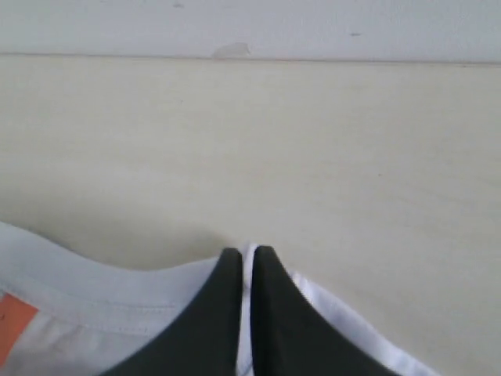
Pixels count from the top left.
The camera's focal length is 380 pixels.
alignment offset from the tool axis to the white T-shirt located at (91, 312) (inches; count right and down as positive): [-2.4, 1.4]
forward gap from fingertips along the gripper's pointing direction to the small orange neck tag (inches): 1.1
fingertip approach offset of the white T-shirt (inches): 1.0
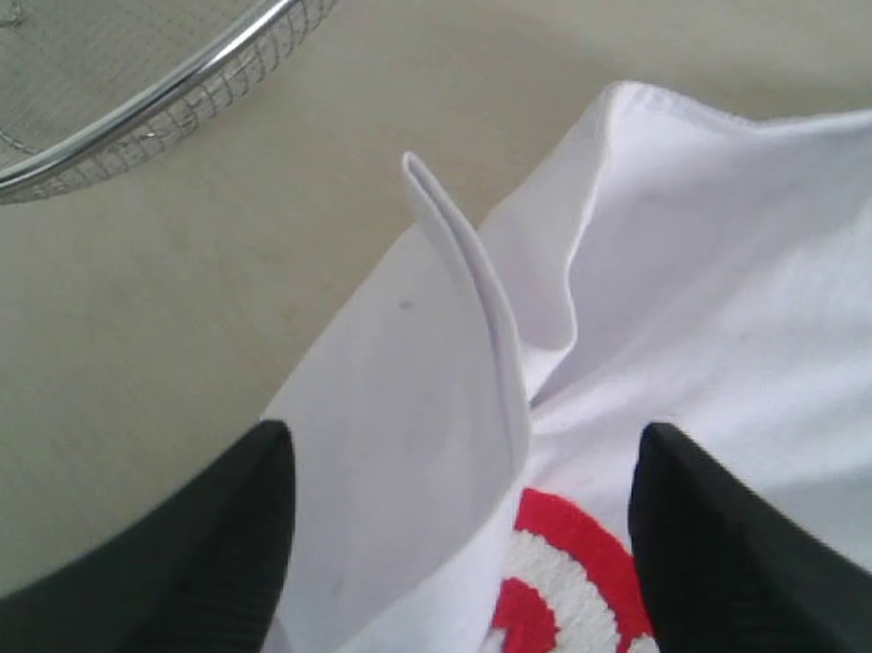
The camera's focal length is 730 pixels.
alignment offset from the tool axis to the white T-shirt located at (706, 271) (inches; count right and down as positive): [2.7, -0.1]
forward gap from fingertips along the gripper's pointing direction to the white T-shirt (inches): 3.5
